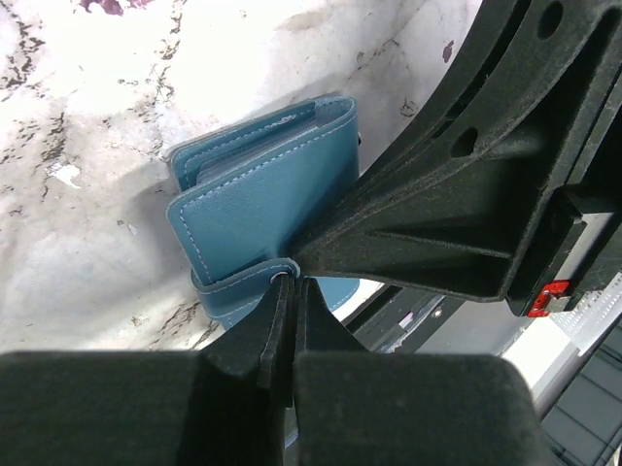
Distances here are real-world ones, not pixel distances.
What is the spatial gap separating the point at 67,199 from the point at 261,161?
0.057 m

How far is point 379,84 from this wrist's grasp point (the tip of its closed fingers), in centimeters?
9.4

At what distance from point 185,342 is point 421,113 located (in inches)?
5.33

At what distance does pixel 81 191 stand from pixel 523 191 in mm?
132

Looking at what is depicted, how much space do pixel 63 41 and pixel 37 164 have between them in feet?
0.104

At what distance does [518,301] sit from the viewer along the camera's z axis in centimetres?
13.4

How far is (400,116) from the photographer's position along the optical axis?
18.6cm

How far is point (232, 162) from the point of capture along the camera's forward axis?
124 millimetres

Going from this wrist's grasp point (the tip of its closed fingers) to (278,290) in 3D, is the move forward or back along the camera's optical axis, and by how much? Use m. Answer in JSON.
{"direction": "back", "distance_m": 0.027}

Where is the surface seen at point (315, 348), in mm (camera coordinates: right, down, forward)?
(0, 23, 78)

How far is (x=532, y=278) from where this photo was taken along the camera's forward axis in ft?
0.410

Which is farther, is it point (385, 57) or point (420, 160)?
point (385, 57)

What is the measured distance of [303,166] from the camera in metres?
0.134

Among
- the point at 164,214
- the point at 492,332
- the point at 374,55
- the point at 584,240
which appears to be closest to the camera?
the point at 584,240

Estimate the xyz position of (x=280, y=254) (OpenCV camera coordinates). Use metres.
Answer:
(-0.013, 0.007, 0.149)

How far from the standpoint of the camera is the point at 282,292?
0.120 meters

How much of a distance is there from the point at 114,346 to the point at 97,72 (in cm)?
9.9

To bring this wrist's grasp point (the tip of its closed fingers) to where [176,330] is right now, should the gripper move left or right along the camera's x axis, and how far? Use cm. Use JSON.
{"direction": "left", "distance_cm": 5.2}

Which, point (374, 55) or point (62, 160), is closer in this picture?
point (62, 160)

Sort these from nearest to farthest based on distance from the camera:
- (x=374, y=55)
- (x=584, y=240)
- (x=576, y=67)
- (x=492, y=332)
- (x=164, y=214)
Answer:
(x=576, y=67), (x=584, y=240), (x=164, y=214), (x=374, y=55), (x=492, y=332)

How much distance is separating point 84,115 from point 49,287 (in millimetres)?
55

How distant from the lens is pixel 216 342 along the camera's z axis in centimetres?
8.4

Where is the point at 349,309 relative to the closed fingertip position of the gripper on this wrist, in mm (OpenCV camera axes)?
(30, 29, 104)

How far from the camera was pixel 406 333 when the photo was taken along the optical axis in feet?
1.133

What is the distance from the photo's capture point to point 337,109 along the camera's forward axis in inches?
5.54

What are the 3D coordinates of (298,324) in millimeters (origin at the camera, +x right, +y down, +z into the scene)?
(-4, 21, 94)
